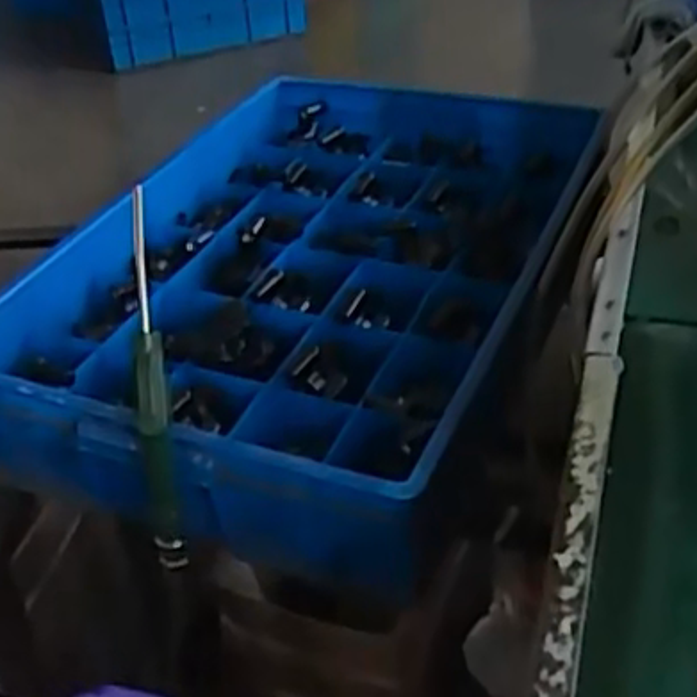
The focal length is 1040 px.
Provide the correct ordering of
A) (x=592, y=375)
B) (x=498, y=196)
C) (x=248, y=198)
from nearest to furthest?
(x=592, y=375) → (x=498, y=196) → (x=248, y=198)

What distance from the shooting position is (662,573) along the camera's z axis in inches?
19.11

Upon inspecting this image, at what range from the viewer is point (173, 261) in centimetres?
102.7

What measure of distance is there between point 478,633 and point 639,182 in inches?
17.15

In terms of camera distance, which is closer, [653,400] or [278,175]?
[653,400]

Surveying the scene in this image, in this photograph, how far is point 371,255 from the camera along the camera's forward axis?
983 mm

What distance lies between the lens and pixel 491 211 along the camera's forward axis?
96.6 centimetres

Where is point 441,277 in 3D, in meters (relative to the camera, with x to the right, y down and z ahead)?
(0.084, -0.065, 0.934)

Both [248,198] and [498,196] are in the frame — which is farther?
[248,198]

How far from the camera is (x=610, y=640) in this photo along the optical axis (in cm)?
45.4

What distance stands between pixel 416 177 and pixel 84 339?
0.392 meters

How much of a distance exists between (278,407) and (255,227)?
252 mm

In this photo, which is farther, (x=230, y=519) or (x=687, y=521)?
(x=230, y=519)

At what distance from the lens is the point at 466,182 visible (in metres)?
1.045

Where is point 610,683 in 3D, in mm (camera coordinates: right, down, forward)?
(107, 136, 437)

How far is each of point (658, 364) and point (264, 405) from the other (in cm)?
33.4

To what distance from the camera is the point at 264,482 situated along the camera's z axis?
720 mm

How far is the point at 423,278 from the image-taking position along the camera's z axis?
3.079 ft

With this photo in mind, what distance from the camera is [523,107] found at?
116.4cm

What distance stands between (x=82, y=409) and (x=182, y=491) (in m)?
0.097

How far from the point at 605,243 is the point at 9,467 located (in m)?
0.502

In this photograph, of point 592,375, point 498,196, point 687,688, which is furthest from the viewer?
point 498,196

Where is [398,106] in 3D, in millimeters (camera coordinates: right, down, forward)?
(60, -291, 1230)
